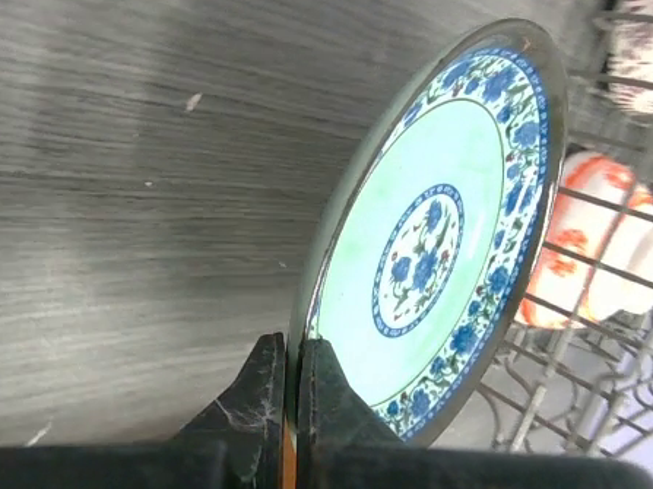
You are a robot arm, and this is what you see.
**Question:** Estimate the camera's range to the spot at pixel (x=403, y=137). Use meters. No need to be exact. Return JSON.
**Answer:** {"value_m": 0.15}

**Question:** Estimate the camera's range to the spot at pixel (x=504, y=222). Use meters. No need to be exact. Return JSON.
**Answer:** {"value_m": 0.22}

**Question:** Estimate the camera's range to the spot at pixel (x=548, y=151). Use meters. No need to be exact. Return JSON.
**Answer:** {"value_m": 0.21}

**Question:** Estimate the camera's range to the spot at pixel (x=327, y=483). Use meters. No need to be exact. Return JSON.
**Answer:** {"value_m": 0.04}

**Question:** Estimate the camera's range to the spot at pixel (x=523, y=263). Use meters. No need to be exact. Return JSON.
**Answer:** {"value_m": 0.24}

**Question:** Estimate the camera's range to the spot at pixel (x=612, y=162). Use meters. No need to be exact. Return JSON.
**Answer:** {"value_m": 0.34}

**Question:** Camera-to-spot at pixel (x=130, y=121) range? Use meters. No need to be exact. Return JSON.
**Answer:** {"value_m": 0.16}

